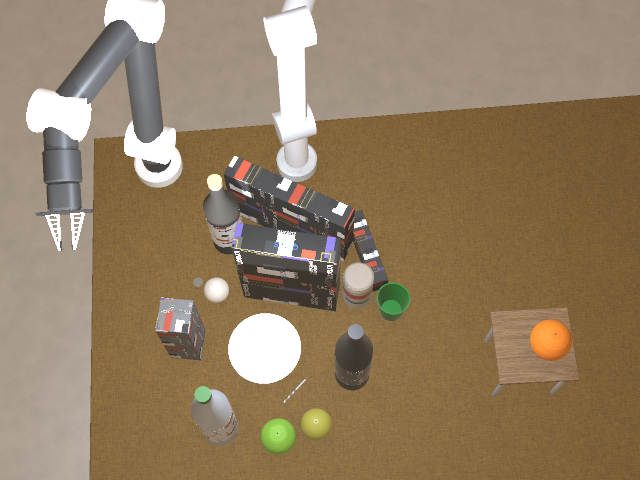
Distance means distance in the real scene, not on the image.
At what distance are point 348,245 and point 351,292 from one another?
14.3 centimetres

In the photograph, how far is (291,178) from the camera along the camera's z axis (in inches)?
84.96

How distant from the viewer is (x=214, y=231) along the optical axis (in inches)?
78.50

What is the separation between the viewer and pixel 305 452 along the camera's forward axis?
192.1 cm

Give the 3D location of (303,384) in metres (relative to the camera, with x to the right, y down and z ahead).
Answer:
(-0.036, 0.315, 1.979)

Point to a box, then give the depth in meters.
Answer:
[288, 204], 1.944 meters

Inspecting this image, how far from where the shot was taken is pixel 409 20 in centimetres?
308.9

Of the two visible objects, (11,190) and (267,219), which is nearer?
(267,219)

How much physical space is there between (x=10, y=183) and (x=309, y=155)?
117.5 centimetres

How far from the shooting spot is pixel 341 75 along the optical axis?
3.00 meters

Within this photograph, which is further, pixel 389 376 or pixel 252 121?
pixel 252 121

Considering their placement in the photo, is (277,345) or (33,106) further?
(277,345)

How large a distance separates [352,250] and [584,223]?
1.797 feet

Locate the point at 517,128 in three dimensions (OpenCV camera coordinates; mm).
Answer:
(484, -273, 2227)

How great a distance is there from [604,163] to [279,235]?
0.87 metres

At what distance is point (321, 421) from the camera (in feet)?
6.19

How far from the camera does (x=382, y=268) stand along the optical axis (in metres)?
2.03

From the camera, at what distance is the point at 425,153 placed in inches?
86.70
